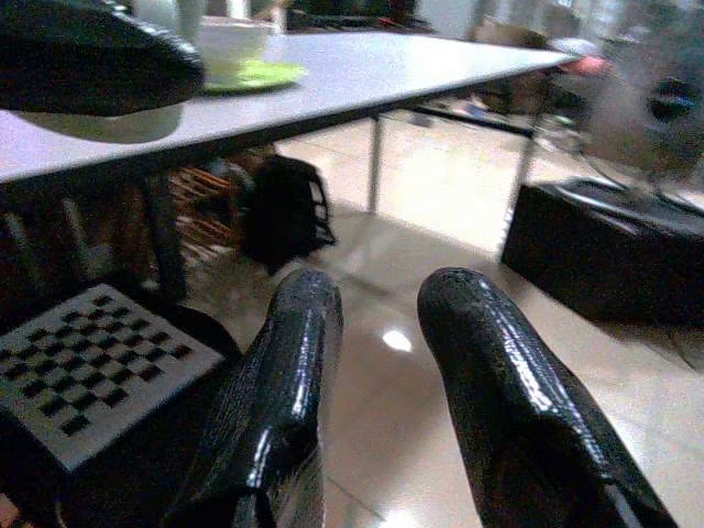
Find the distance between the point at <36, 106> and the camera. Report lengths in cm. approximately 11.3 cm
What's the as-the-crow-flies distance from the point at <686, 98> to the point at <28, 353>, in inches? approximately 59.9 in
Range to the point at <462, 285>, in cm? approximately 8.8 cm
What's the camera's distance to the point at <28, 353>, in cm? approximately 80.7 cm
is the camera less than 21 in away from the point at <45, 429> no
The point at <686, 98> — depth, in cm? approximately 106.1 cm
